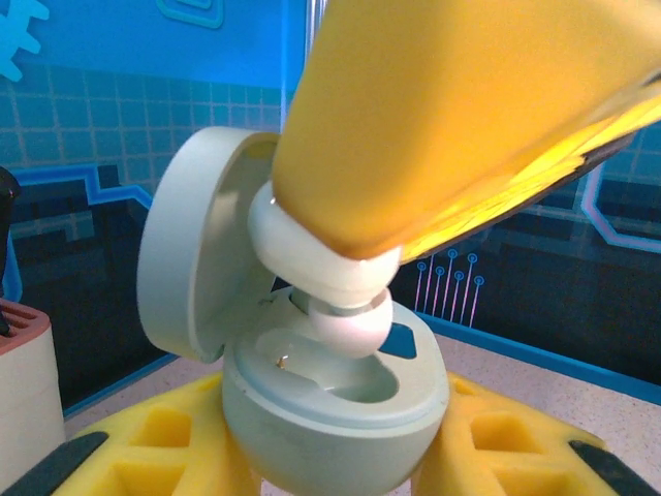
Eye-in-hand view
Query: How far apart, point to point, are the case at x=331, y=419 and pixel x=114, y=121?
Result: 549 mm.
Query: Is it more than 20 mm from the camera to the case at x=331, y=419? Yes or no?
Result: Yes.
Query: which of pixel x=177, y=336 and pixel x=114, y=121 does the camera see from farther away
Result: Pixel x=114, y=121.
